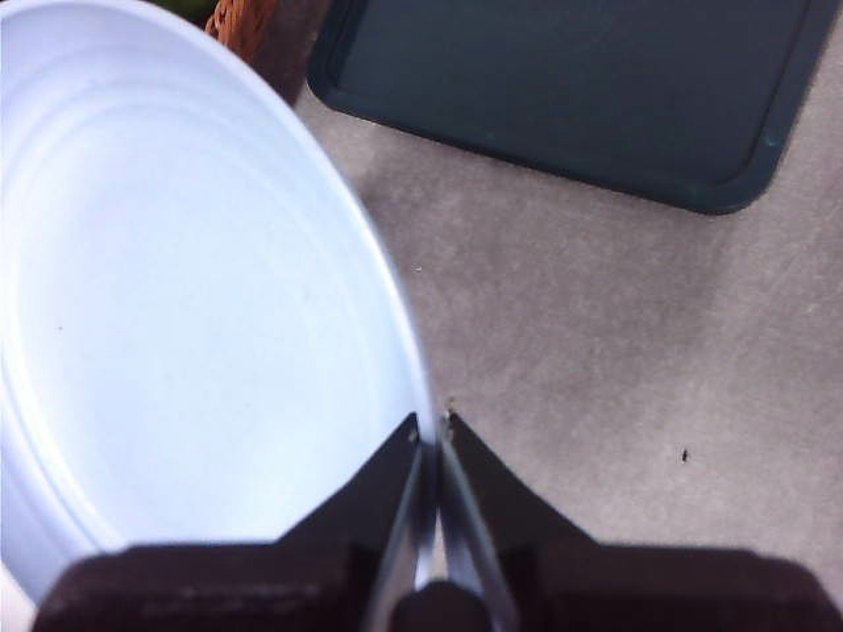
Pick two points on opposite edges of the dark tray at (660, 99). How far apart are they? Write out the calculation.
True size ≈ 24.9 cm
Opposite edges: (331, 106), (798, 106)
Apparent size = 798 − 331 = 467 px
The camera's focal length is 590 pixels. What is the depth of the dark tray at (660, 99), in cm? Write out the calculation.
Distance = focal length × true size / apparent size = 590 × 24.9 / 467 = 31.5 cm
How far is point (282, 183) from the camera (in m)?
0.145
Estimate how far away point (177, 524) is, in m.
0.192
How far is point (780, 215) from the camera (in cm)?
28.4
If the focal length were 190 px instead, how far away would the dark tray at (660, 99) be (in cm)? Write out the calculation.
Distance = focal length × true size / apparent size = 190 × 24.9 / 467 = 10.1 cm
